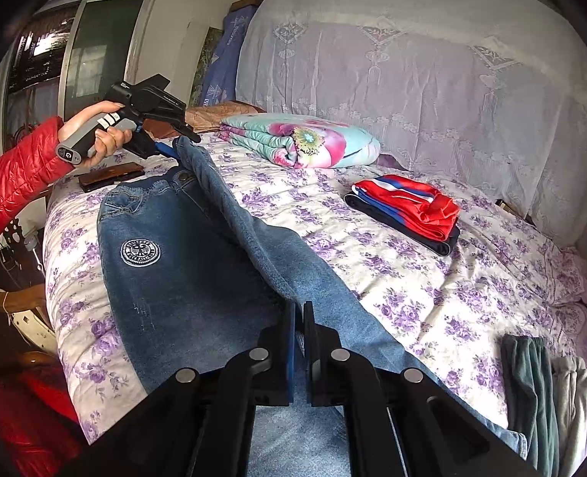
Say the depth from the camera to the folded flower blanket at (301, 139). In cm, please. 55.9 cm
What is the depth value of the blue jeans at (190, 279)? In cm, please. 22.0 cm
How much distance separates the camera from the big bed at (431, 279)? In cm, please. 32.8 cm
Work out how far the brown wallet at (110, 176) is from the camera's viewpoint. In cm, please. 36.8 cm
